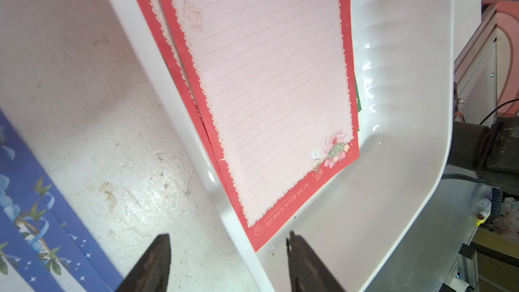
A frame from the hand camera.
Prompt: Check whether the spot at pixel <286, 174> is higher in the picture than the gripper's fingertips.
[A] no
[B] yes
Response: B

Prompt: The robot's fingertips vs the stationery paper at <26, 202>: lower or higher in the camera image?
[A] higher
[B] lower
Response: B

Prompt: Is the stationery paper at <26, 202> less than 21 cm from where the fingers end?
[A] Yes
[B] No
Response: A

